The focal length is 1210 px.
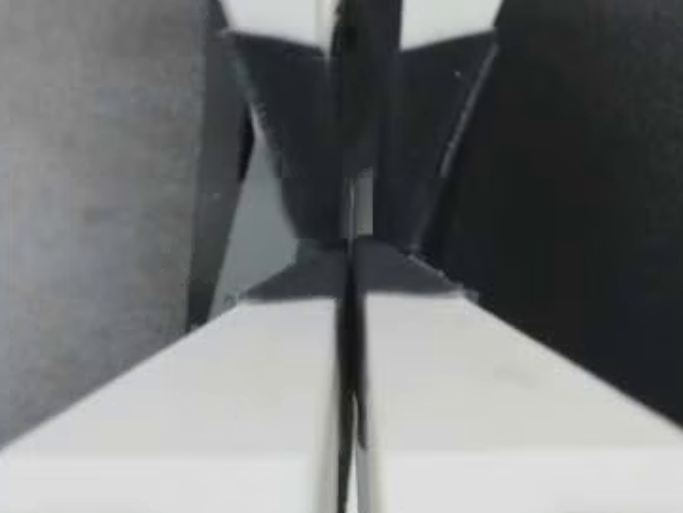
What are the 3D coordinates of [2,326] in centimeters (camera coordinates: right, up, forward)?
(-11.0, -2.3, 39.2)

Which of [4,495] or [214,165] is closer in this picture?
[4,495]

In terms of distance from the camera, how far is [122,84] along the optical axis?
1.309ft

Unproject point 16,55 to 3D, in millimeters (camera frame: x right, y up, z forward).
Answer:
(-109, 67, 404)

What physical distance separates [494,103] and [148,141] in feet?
0.370

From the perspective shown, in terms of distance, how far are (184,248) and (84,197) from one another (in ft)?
0.125

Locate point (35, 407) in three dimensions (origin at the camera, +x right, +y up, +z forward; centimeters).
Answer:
(-9.9, -4.9, 38.8)

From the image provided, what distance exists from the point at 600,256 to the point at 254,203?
0.114m

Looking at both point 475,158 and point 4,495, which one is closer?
point 4,495

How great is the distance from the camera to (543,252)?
378mm

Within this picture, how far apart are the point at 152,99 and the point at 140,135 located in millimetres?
12

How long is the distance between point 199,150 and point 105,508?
0.296 meters

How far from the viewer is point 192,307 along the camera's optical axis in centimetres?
34.2

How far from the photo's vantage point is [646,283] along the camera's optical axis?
0.373m

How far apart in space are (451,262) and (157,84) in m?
0.113

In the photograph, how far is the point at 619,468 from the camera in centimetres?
6.6

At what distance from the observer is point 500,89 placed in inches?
15.18

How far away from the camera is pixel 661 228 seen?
14.74 inches

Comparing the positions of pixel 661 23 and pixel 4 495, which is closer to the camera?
pixel 4 495

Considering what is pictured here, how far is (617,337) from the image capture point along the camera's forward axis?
37.2 centimetres

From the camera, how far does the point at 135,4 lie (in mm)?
402
